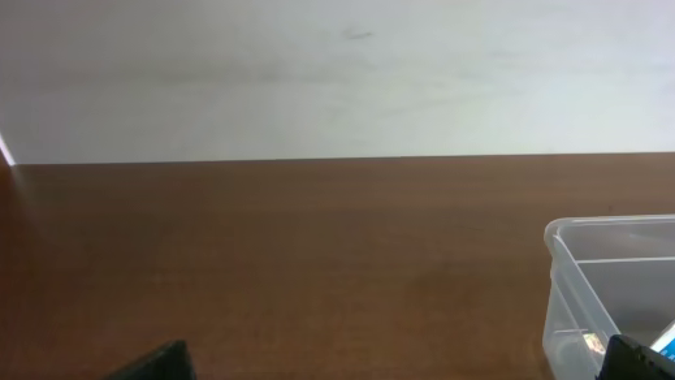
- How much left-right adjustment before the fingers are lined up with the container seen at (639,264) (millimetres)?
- I'd say 167 mm to the right.
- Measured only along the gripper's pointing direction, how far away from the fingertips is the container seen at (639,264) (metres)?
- 0.18 m ahead.
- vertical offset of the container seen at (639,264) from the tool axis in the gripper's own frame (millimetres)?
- It's 91 mm down.
